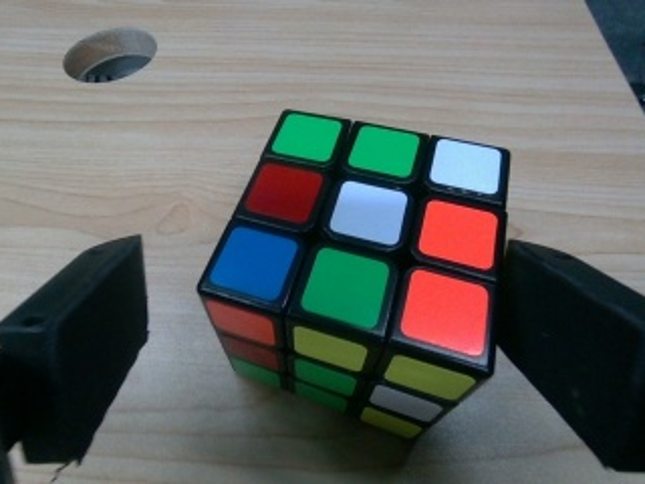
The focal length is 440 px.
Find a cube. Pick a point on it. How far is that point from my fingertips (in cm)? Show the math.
Where the fingertips would meet: pixel (310, 267), depth ≈ 11.2 cm
Cube: pixel (349, 281), depth ≈ 7.4 cm
Ahead = object depth − fingertip depth = 7.4 − 11.2 = -3.8 cm
Right of the fingertips ≈ 0.4 cm
Down from the fingertips ≈ 0.0 cm
Distance = √(ahead² + right² + down²) = √((-3.8)² + 0.4² + 0.0²) = 3.8 cm
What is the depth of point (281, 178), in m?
0.088
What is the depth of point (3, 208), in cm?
17.5
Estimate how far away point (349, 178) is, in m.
0.087
